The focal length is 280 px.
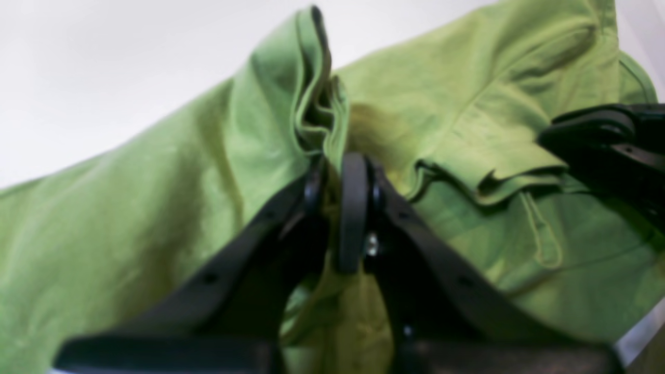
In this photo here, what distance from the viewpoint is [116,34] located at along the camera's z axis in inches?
6.32

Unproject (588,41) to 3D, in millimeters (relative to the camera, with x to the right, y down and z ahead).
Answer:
(179, -106, 199)

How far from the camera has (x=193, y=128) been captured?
0.136m

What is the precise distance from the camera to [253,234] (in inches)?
3.07

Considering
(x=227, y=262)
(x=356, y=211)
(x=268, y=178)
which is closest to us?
(x=227, y=262)

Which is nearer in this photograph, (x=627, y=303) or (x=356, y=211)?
(x=356, y=211)

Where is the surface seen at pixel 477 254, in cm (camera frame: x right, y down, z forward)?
(7.8, 3.6, 15.8)

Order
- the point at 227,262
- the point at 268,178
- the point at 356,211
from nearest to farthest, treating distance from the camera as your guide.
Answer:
the point at 227,262
the point at 356,211
the point at 268,178

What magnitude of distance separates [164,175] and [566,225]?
220 mm

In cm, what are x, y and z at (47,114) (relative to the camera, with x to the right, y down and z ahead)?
(-15.3, -4.0, 14.5)

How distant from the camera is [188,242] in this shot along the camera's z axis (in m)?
0.132

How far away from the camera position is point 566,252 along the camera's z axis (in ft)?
0.528

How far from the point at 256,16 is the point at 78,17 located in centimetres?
9.9

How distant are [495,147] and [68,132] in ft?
0.741

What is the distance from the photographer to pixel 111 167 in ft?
0.455

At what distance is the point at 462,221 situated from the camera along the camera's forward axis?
163 mm

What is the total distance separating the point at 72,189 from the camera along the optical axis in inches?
5.29

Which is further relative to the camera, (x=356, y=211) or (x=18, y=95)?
(x=18, y=95)

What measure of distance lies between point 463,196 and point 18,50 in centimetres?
25.9

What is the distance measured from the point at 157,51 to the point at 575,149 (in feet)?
0.810

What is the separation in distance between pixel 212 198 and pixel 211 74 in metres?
0.078

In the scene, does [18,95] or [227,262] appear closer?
[227,262]

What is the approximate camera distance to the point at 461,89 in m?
0.177
